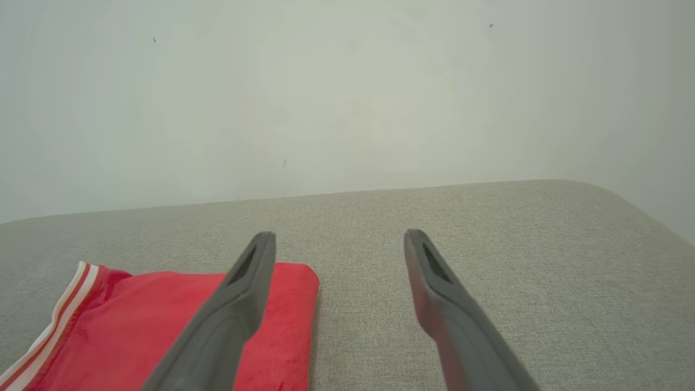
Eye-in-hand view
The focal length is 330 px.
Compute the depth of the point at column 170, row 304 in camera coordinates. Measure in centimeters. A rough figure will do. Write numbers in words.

twenty-three centimetres

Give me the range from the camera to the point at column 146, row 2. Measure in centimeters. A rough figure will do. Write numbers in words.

fifty-seven centimetres

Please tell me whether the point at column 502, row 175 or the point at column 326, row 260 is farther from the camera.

the point at column 502, row 175

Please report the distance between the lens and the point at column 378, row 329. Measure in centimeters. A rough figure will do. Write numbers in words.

twenty-three centimetres

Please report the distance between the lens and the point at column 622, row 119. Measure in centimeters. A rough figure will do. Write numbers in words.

fifty-seven centimetres

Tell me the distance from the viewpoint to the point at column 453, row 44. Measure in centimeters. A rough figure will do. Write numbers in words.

fifty-five centimetres

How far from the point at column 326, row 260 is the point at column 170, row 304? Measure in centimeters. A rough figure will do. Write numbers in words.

fourteen centimetres

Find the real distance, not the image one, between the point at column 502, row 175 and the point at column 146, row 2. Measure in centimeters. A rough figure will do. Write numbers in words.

seventy centimetres

